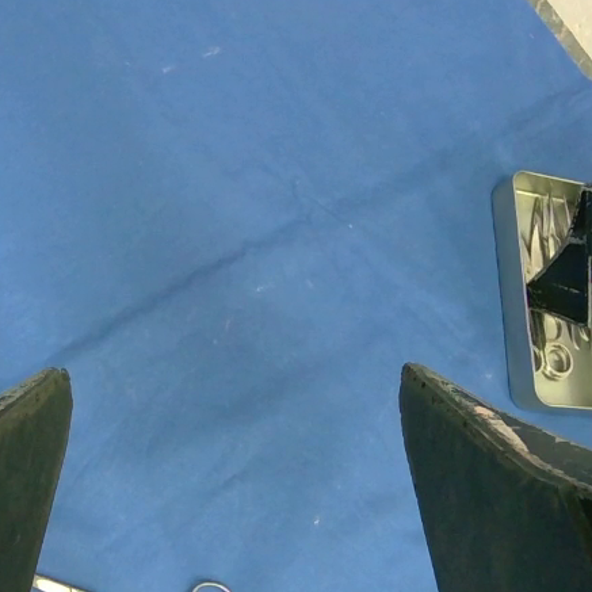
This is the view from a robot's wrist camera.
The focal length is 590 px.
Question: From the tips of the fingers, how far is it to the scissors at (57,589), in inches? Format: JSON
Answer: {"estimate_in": 10.4}

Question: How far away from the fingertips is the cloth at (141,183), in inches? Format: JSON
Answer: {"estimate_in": 12.2}

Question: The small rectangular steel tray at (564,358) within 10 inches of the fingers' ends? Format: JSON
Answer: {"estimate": false}

